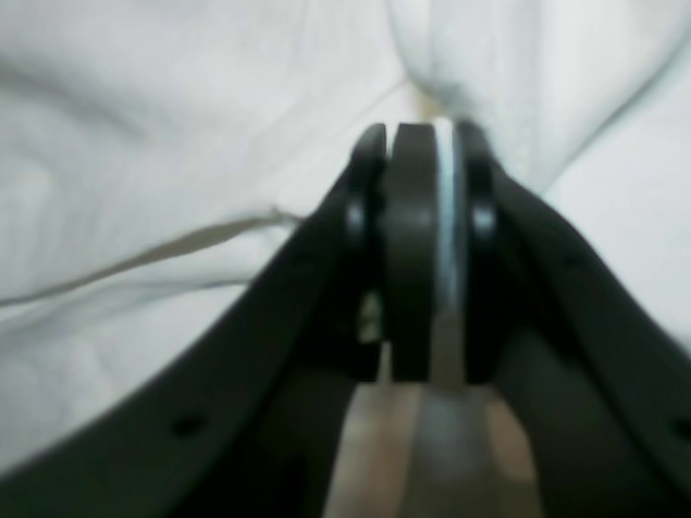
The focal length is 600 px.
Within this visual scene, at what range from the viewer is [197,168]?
0.615ft

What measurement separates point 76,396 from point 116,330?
2.8 cm

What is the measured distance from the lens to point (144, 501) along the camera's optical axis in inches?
2.11

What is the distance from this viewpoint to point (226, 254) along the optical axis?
0.596 feet

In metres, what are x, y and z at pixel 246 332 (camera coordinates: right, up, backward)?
(-0.011, -0.009, -0.075)

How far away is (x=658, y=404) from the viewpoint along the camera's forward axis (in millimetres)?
57

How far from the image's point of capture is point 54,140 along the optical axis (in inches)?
8.50

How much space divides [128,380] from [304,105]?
0.102 meters

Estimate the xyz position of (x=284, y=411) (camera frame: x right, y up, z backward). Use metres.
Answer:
(-0.006, -0.017, -0.071)

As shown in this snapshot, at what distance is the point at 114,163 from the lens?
7.98 inches

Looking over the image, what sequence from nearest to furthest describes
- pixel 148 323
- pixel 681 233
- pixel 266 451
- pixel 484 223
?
pixel 266 451 < pixel 484 223 < pixel 681 233 < pixel 148 323

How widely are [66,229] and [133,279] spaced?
0.106ft

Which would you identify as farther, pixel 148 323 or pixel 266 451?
pixel 148 323

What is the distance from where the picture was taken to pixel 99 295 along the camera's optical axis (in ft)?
0.673

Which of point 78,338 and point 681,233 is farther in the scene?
point 78,338

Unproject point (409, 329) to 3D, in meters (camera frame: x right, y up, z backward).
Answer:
(0.011, -0.011, -0.096)

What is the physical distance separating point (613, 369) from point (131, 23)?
188mm

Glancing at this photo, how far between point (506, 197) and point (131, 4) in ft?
0.517

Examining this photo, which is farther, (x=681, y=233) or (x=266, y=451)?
(x=681, y=233)

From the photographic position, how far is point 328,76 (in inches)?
6.63

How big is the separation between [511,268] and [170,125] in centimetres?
13.7

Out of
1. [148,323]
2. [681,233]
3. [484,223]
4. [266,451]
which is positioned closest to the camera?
[266,451]

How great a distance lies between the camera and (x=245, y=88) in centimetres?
18.0
